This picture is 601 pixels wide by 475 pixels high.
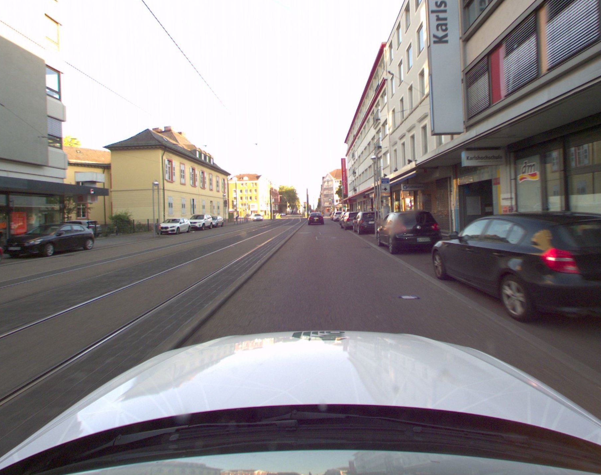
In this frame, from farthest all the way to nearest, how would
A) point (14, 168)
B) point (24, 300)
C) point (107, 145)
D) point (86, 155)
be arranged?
1. point (86, 155)
2. point (107, 145)
3. point (14, 168)
4. point (24, 300)

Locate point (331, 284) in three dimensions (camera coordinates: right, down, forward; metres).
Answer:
(0.68, 0.95, 6.90)

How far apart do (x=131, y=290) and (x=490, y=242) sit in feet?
21.6

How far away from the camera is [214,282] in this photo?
7015mm

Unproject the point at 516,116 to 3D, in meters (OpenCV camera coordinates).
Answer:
(5.18, -2.85, 7.23)

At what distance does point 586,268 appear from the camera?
11.9 ft

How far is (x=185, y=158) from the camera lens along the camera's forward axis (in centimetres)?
4034

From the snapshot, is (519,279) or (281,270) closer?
(519,279)

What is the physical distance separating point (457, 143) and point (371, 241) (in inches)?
255

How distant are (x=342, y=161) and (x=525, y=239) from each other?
209 ft

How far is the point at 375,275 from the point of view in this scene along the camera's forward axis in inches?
303

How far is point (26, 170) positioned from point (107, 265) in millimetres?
14085

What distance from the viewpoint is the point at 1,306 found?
5.82m

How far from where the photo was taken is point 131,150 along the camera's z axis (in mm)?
34121

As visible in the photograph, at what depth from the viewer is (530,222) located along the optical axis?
4211 mm

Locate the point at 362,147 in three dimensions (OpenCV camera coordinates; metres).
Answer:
(8.77, -12.54, 43.91)

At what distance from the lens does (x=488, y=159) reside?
10.4m

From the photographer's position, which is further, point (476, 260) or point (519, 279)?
point (476, 260)

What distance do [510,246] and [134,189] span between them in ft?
120

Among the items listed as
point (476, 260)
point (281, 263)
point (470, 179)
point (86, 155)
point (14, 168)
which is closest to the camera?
point (476, 260)

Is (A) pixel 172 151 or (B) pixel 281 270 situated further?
(A) pixel 172 151

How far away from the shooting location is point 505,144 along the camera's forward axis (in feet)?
33.1

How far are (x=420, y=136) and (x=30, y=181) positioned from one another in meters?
21.8
